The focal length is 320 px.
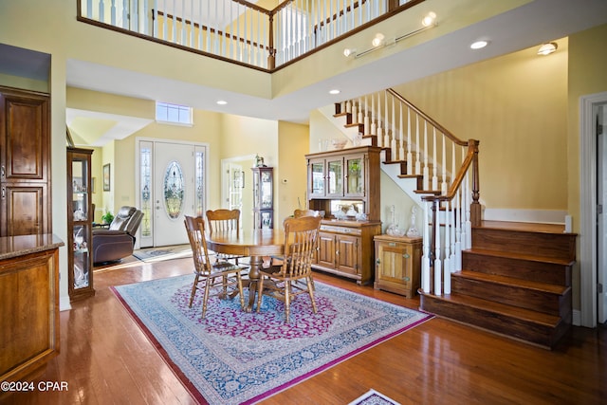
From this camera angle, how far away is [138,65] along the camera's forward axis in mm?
3777

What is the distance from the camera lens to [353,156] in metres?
4.75

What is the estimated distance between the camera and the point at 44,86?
13.3ft

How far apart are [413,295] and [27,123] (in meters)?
4.58

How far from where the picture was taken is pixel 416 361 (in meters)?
2.36

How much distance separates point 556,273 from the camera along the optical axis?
116 inches

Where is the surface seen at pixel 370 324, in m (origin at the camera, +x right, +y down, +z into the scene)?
(0.63, 1.15, 3.01)

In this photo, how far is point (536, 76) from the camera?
425 centimetres

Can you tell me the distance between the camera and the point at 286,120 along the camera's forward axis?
21.5ft

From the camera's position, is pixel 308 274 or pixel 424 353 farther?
pixel 308 274

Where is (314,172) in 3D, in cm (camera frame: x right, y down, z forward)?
(19, -52, 547)

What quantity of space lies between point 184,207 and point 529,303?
7.30m

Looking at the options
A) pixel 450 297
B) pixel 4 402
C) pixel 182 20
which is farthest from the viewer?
pixel 182 20

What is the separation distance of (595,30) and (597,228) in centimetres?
178

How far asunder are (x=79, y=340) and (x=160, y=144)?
5.85 metres

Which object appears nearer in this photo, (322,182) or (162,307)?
(162,307)

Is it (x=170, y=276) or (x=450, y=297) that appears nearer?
(x=450, y=297)

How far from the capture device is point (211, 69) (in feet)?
14.3

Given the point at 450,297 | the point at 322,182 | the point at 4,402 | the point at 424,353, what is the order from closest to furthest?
the point at 4,402, the point at 424,353, the point at 450,297, the point at 322,182

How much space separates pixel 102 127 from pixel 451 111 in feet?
21.1

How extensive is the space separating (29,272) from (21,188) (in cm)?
165

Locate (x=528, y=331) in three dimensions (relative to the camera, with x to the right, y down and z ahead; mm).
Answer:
(1844, 1056, 2627)

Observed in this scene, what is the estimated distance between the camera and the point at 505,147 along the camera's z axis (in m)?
4.55
